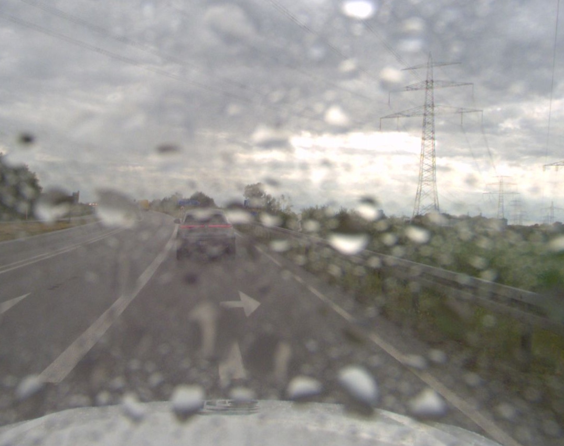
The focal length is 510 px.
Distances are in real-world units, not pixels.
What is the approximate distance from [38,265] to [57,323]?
25.7 feet

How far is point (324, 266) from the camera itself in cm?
1363

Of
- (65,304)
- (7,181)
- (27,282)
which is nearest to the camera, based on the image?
(65,304)

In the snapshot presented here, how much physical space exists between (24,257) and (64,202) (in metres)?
34.3

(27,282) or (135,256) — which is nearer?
(27,282)

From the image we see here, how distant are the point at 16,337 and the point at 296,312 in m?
3.77

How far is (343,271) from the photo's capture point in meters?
11.9

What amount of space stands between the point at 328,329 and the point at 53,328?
3459 mm

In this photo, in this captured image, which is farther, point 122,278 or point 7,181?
point 7,181

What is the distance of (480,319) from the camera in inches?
308

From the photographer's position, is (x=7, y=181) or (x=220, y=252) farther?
(x=7, y=181)

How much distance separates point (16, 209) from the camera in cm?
6841

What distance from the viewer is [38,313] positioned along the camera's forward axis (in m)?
7.05

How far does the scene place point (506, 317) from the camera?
5.77 metres

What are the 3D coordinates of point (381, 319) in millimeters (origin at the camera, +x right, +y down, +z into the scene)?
(1242, 1244, 7040)

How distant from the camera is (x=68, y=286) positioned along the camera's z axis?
31.8 feet

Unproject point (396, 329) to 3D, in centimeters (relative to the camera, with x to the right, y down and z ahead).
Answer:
(133, 127, 654)

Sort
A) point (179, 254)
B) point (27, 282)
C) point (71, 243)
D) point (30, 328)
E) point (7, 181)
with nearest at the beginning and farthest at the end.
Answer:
point (30, 328)
point (27, 282)
point (179, 254)
point (71, 243)
point (7, 181)

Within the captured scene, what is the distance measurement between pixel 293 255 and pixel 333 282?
5.36 meters

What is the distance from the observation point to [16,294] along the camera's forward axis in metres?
8.60

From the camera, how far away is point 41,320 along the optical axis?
6590mm

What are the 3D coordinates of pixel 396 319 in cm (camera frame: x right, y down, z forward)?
(147, 127, 720)

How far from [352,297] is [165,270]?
21.0ft
